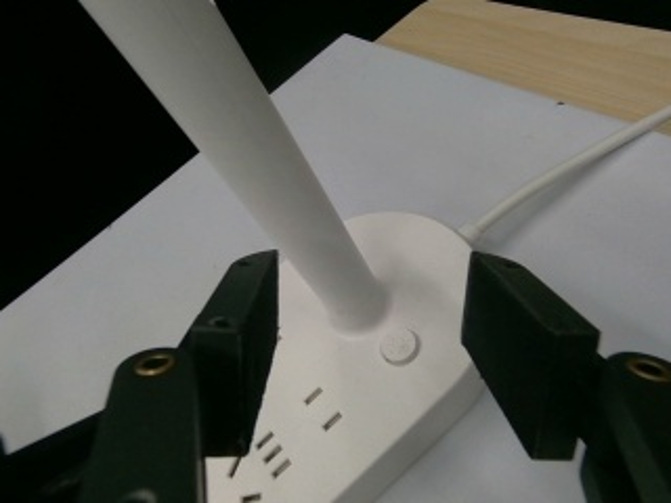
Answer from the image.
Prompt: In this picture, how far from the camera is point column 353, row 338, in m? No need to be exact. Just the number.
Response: 0.18

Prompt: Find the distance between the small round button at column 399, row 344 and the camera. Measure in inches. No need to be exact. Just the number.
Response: 7

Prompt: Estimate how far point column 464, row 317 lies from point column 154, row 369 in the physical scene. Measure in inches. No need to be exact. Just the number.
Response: 3

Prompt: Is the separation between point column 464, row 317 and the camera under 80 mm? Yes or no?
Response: no

